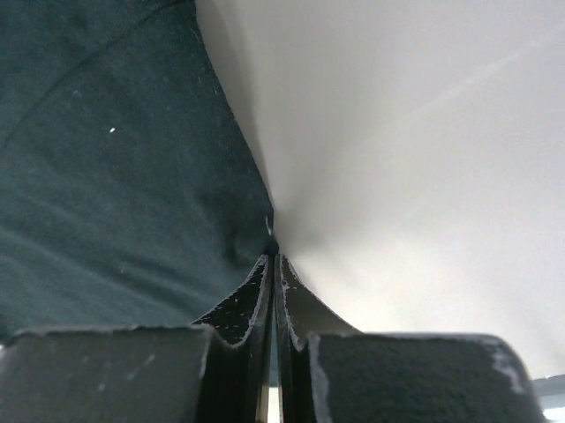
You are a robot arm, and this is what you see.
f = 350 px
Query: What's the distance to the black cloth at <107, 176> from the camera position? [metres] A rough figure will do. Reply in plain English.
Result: From the lens, the black cloth at <107, 176> is about 0.14 m away.
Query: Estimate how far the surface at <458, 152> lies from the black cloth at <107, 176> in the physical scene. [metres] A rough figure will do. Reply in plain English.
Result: The 3D distance between the black cloth at <107, 176> and the surface at <458, 152> comes to 0.13 m.
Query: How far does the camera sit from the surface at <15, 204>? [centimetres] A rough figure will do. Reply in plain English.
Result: Seen from the camera, the surface at <15, 204> lies at a depth of 15 cm.
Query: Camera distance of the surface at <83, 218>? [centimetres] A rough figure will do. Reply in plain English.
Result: The surface at <83, 218> sits 15 cm from the camera.
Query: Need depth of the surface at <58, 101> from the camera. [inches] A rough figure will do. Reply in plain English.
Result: The surface at <58, 101> appears at a camera distance of 5 in.
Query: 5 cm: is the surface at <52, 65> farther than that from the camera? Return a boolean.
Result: True
